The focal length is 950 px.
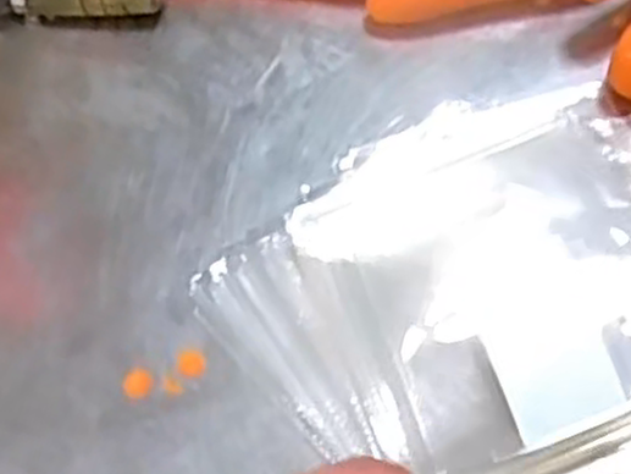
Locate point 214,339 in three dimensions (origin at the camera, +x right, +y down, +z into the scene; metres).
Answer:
(-0.060, 0.062, 0.584)

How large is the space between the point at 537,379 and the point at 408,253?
4.25 inches

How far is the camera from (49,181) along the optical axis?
2.097 ft

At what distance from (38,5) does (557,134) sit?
35.4cm

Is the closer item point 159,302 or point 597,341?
point 597,341

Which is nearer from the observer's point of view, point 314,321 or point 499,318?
point 499,318

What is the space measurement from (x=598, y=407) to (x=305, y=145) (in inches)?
10.09

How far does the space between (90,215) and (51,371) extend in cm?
10.2

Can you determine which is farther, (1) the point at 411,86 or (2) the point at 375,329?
(1) the point at 411,86

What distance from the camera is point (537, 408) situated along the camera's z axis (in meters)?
0.483

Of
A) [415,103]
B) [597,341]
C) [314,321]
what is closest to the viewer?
[597,341]

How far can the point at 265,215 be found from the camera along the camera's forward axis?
0.611 metres

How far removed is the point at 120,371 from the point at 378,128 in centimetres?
22.3

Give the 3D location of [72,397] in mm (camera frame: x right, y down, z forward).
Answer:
(-142, 96, 581)

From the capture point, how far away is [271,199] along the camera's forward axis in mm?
614

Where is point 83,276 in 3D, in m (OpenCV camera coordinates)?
(-0.141, 0.025, 0.611)

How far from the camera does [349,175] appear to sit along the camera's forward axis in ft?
1.967

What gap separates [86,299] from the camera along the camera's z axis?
0.605m

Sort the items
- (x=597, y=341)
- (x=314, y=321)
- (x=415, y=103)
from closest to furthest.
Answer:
1. (x=597, y=341)
2. (x=314, y=321)
3. (x=415, y=103)

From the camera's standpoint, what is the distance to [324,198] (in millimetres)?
594

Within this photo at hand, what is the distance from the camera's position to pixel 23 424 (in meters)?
0.581

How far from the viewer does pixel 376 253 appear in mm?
554

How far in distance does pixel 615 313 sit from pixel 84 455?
12.48 inches
